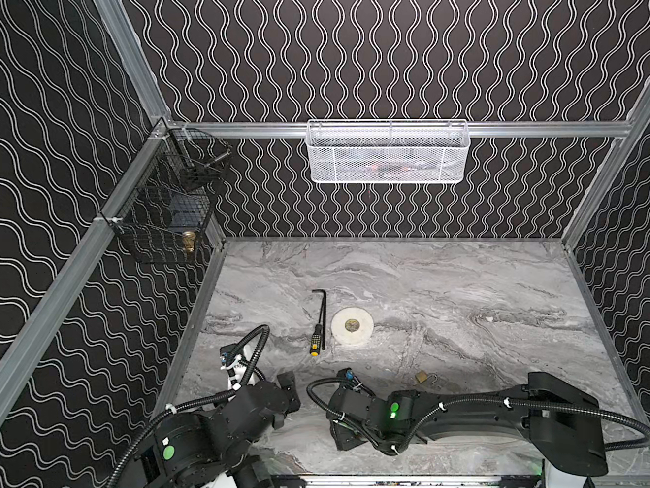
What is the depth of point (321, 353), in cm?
96.3
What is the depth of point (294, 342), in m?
0.987
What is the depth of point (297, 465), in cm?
80.3
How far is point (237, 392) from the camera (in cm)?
49.4
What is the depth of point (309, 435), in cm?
83.9
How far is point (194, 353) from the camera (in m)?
0.971
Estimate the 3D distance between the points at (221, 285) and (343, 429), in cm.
68.2
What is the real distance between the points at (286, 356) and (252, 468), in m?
0.326
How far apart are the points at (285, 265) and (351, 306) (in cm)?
26.8
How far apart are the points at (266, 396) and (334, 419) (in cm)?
14.6
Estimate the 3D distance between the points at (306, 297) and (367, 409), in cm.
52.5
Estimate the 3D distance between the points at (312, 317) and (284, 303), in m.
0.098
